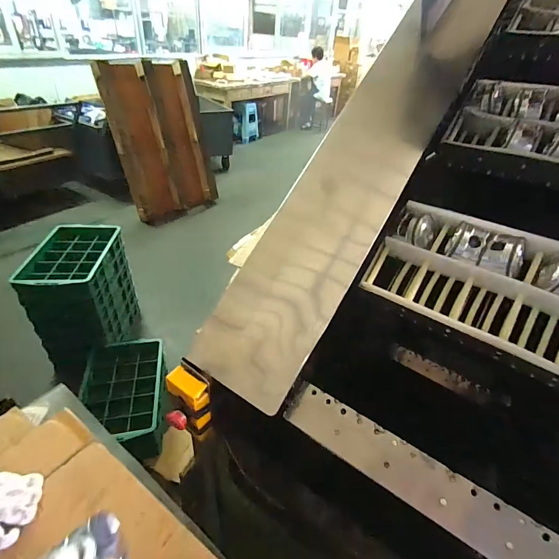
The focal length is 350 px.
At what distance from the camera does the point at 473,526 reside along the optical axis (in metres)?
0.455

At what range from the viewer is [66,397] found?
0.707m

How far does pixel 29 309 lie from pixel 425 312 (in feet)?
5.332

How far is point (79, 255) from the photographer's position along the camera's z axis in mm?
1652

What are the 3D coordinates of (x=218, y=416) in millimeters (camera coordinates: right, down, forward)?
(-143, 318, 802)

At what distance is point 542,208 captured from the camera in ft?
2.462

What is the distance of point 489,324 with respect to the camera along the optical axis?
633mm

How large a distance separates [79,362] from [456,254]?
161.9cm

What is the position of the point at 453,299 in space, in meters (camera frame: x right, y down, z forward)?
(0.332, 0.039, 0.661)

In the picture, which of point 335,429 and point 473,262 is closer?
point 335,429

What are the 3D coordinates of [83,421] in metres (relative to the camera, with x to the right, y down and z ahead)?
(-0.369, 0.268, 0.648)

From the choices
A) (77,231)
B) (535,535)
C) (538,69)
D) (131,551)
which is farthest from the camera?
(77,231)

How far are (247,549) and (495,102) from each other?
1114mm

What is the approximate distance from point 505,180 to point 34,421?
107.8cm

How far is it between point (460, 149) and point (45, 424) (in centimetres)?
102.0

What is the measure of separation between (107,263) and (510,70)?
1.714m

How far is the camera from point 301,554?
66.7 centimetres

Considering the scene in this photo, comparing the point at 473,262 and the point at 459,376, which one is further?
the point at 459,376

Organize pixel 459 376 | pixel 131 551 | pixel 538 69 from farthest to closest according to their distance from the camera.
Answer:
pixel 538 69
pixel 459 376
pixel 131 551

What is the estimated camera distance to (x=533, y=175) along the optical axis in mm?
726

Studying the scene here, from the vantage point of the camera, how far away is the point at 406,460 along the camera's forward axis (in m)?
0.502

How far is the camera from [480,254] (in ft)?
2.011
